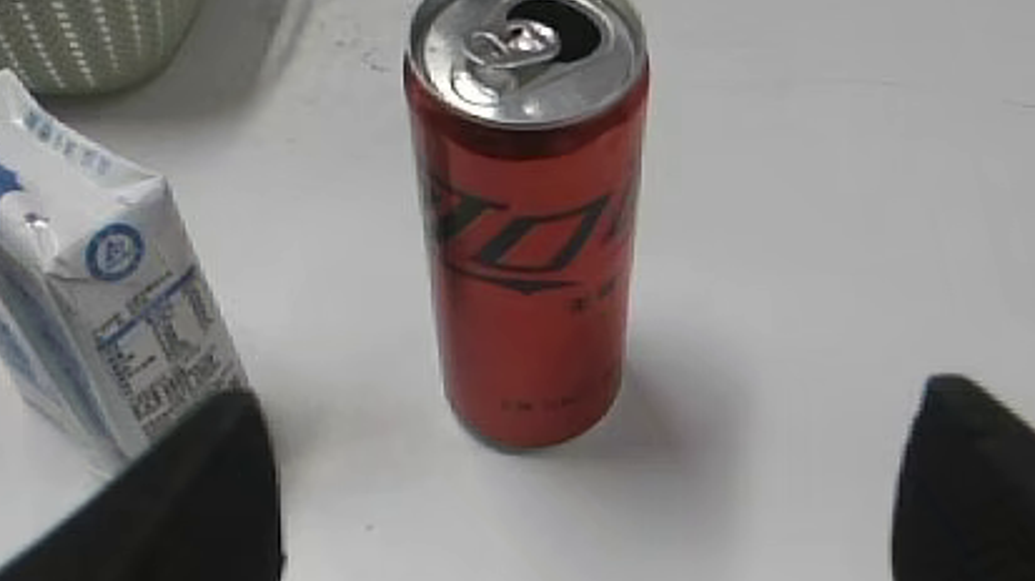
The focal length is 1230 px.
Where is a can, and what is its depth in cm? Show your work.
Position in the image: (527, 206)
Edges: (422, 206), (635, 206)
Apparent size = 635 − 422 = 213 px
Physical size ≈ 4.8 cm
Depth = focal length × physical size ÷ apparent size = 1230 × 4.8 ÷ 213 = 27.7 cm
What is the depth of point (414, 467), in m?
0.342
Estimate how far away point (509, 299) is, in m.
0.285
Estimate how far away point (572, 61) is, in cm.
25.2
